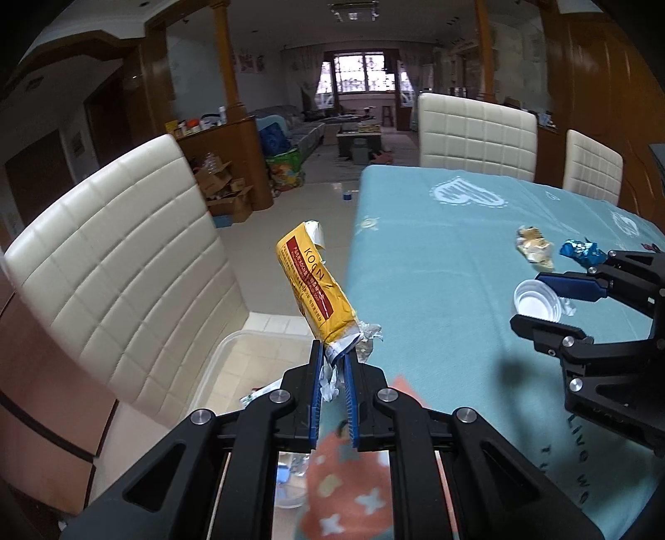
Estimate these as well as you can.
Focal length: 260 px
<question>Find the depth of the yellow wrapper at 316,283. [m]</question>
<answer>0.131 meters.</answer>
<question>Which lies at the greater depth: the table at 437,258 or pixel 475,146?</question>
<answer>Pixel 475,146.</answer>
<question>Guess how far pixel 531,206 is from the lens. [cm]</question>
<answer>39.8 centimeters.</answer>
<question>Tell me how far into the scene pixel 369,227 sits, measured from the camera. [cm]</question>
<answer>36.5 centimeters.</answer>
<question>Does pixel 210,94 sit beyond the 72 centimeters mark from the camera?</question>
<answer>Yes.</answer>
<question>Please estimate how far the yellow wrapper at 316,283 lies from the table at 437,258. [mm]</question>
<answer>218 millimeters.</answer>
